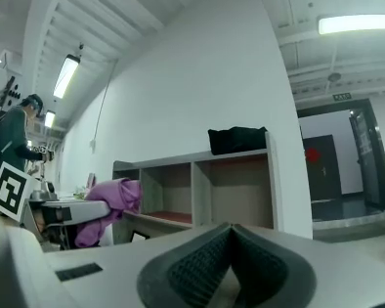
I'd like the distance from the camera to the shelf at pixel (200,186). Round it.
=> 0.51 m
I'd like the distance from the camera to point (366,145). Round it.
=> 1.79 m
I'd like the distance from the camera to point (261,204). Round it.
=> 0.45 m
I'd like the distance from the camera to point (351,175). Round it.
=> 2.02 m
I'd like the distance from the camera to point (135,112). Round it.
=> 1.12 m
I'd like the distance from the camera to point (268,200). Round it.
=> 0.44 m
